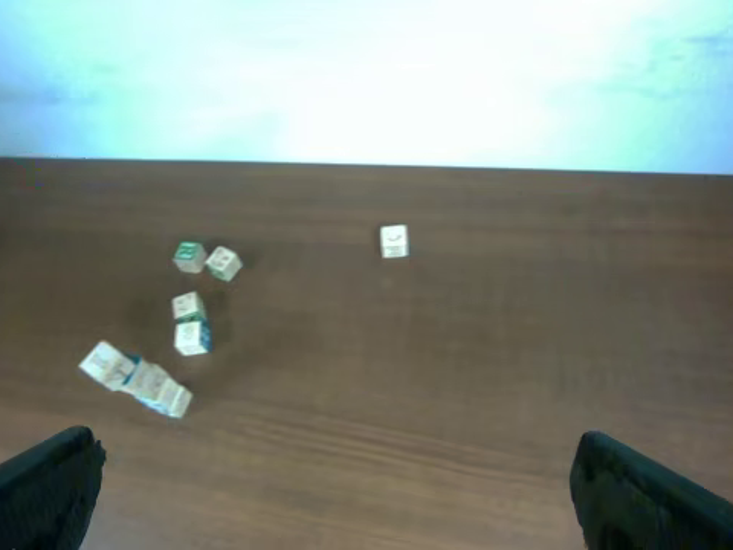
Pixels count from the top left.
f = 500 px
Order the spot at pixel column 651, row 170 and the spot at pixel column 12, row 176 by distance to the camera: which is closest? spot at pixel column 651, row 170
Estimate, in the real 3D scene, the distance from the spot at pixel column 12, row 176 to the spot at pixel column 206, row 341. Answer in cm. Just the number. 54.6
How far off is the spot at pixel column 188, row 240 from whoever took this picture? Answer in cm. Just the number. 70.1
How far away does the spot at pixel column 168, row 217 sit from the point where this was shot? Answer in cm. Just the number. 72.9
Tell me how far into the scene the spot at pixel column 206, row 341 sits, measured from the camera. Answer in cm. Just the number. 59.4
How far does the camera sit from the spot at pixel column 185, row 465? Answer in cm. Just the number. 52.7
